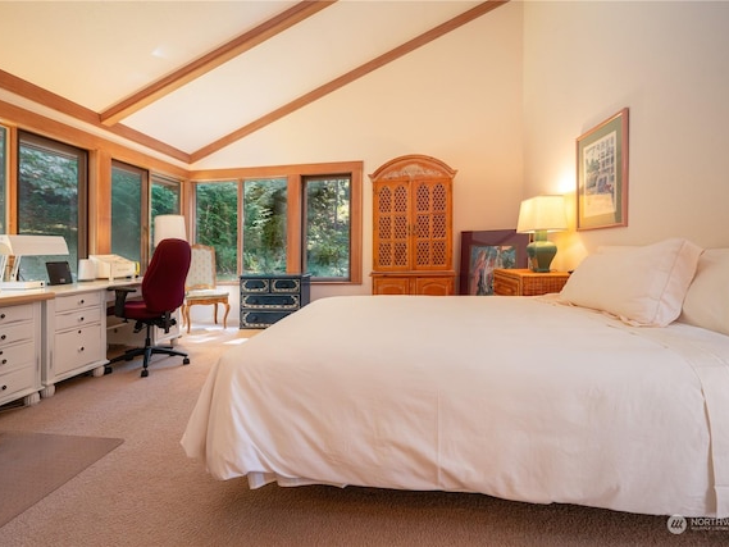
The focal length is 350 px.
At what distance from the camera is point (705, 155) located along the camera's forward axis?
5.90 ft

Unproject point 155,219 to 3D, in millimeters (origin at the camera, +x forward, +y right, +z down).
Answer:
(4171, -2567, -660)

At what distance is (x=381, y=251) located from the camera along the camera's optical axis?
4237 mm

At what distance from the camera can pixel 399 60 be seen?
14.7 feet

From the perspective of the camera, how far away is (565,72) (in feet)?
10.4

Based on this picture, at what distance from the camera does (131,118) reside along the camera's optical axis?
3.73 m

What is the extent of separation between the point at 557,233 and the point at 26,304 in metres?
4.22

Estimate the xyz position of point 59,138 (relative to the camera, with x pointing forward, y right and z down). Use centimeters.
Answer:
(310, -281, -124)

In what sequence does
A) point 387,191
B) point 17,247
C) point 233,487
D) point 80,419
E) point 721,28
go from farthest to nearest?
point 387,191 > point 17,247 > point 80,419 > point 721,28 > point 233,487

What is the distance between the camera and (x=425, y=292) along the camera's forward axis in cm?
412

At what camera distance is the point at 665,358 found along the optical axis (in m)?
1.09

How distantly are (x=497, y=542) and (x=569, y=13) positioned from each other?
395cm

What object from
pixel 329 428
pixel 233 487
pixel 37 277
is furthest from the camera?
pixel 37 277

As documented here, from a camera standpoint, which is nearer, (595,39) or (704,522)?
(704,522)

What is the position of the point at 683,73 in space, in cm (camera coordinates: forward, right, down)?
(191, 169, -106)

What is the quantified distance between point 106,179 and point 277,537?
3.91 metres

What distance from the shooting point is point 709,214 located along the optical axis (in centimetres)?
179

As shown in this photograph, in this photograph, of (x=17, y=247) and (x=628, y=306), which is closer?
(x=628, y=306)

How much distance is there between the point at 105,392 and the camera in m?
2.47

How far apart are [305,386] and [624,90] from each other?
9.13ft

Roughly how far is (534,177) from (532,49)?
4.74 ft

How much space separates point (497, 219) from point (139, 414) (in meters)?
4.10

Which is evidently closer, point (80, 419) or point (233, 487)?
point (233, 487)
